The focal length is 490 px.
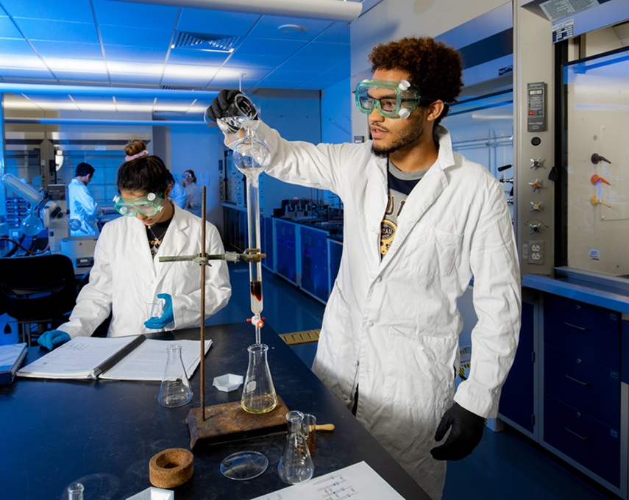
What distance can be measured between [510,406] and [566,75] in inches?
67.9

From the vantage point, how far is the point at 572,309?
226cm

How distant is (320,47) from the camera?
528 centimetres

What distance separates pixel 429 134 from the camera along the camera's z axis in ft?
5.25

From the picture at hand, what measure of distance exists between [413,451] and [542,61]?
1959 mm

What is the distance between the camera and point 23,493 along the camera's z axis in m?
0.94

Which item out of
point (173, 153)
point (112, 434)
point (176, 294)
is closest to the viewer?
point (112, 434)

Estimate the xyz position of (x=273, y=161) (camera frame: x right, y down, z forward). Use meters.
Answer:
(-0.14, -0.30, 1.67)

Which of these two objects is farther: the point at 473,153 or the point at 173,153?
the point at 173,153

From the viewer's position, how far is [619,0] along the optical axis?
202 cm

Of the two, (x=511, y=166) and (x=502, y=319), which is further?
(x=511, y=166)

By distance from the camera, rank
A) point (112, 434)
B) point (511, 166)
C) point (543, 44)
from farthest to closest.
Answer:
point (511, 166), point (543, 44), point (112, 434)

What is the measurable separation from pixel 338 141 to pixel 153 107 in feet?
13.1

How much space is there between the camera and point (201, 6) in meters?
2.98

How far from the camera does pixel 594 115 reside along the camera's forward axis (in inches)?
93.2

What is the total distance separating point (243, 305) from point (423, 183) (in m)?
4.11

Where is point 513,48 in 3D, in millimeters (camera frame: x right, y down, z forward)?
(1008, -1021, 2475)

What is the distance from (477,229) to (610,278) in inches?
46.8

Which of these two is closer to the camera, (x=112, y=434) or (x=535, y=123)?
(x=112, y=434)

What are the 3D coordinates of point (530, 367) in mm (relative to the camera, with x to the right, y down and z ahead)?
(1107, 601, 2506)

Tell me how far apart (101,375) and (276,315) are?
3548 mm

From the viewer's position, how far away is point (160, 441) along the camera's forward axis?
43.8 inches

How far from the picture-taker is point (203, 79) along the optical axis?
6793 millimetres
